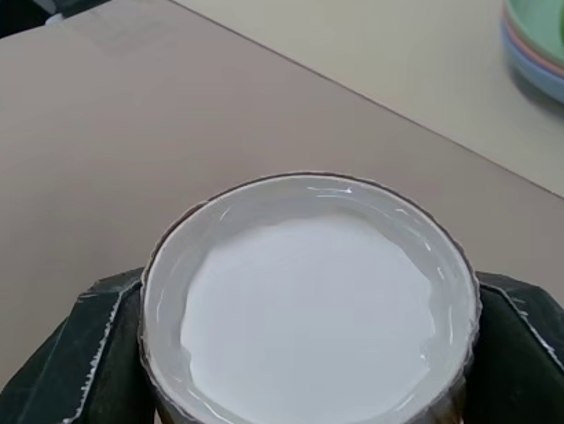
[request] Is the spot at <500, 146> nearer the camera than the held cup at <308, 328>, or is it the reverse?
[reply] Between the held cup at <308, 328> and the spot at <500, 146>, the nearer to the camera turns out to be the held cup at <308, 328>.
